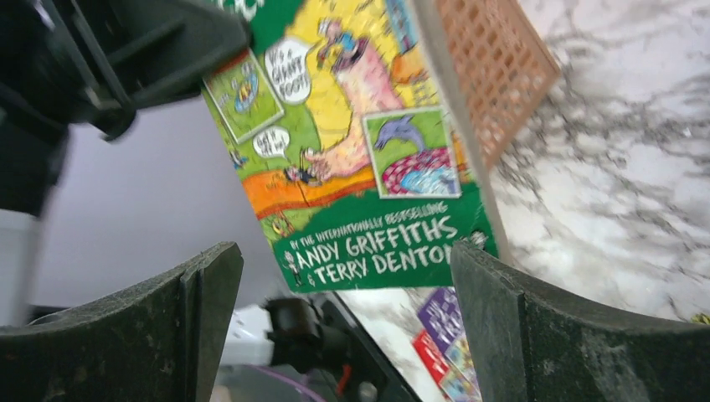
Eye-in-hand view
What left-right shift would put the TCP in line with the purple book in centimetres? 10.2 centimeters to the right to line up with the purple book.
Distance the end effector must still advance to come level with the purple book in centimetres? 9.2 centimeters ahead.
